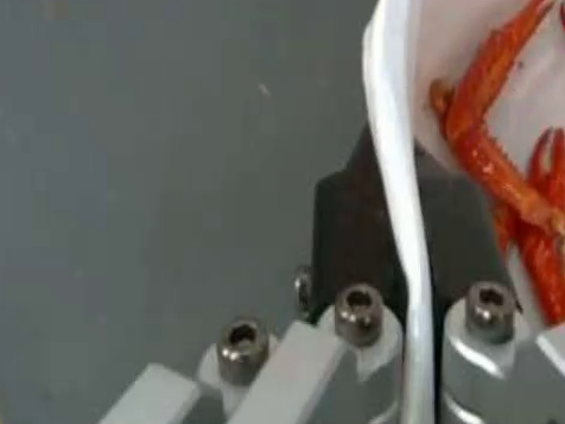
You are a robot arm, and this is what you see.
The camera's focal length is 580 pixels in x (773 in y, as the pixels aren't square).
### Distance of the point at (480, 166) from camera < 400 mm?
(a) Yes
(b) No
a

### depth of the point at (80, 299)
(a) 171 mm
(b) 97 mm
a

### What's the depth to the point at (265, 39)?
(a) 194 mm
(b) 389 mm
a

